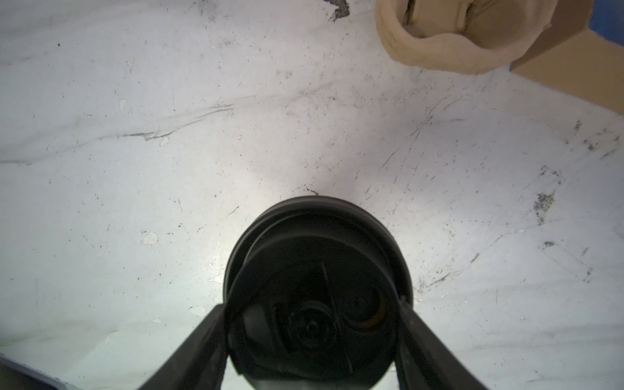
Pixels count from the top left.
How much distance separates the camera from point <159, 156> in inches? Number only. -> 8.6
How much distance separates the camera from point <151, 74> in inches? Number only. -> 8.5
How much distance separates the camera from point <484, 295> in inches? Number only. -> 8.0
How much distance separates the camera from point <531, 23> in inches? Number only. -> 5.4
